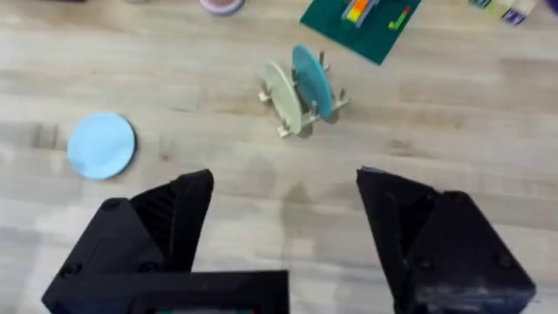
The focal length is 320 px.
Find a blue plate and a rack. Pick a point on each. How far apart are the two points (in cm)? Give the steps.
Blue plate: at (101, 145), depth: about 53.7 cm
Rack: at (296, 122), depth: about 45.5 cm
Difference in the image plane: about 32.7 cm
Depth difference = 53.7 - 45.5 = 8.2 cm
Distance = sqrt(difference in the image plane^2 + depth difference^2) = sqrt(32.7^2 + 8.2^2) = 33.7 cm
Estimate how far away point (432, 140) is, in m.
0.509
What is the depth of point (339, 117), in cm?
52.5
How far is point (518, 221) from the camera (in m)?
0.481
